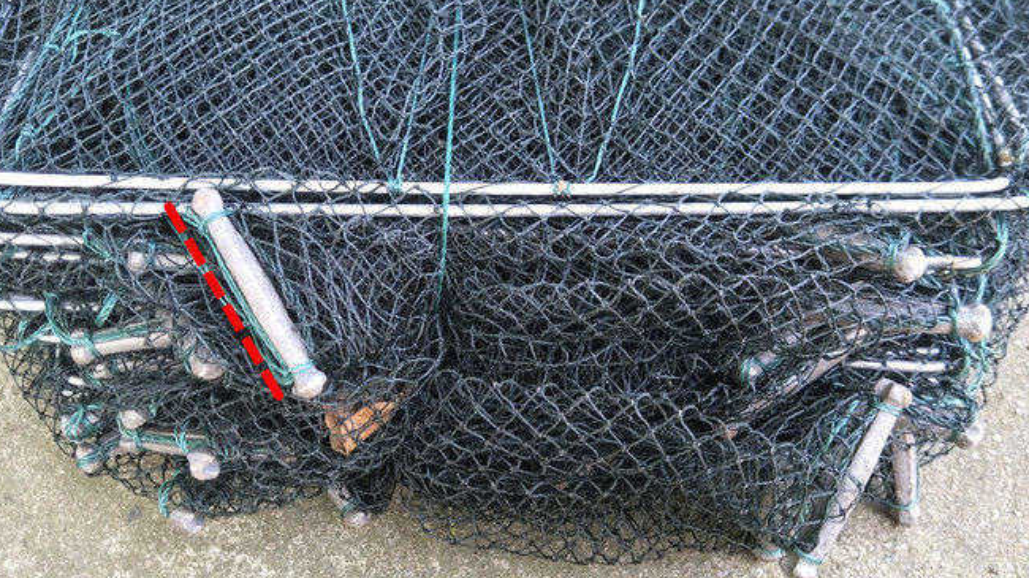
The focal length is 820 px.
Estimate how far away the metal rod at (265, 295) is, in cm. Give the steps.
Opposite edges: (197, 190), (316, 398)
Physical size ≈ 8.9 cm
Size in pixels = sqrt((316 - 197)^2 + (398 - 190)^2) = 240 px
Distance = focal length * physical size / size in pixels = 820 * 8.9 / 240 = 30.4 cm
